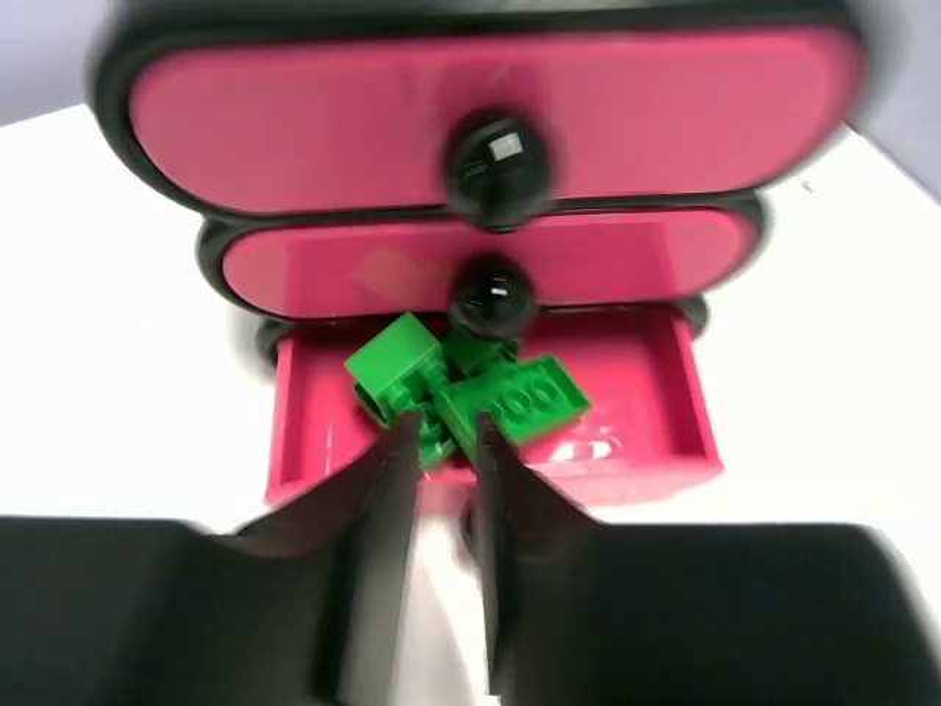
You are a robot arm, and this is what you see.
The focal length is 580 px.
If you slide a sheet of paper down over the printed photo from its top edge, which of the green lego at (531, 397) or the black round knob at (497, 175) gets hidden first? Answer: the black round knob
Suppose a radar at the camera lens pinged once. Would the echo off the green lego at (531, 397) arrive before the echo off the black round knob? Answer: no
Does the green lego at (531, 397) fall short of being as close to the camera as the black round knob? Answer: yes
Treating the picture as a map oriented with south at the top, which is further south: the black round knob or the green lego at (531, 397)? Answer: the black round knob
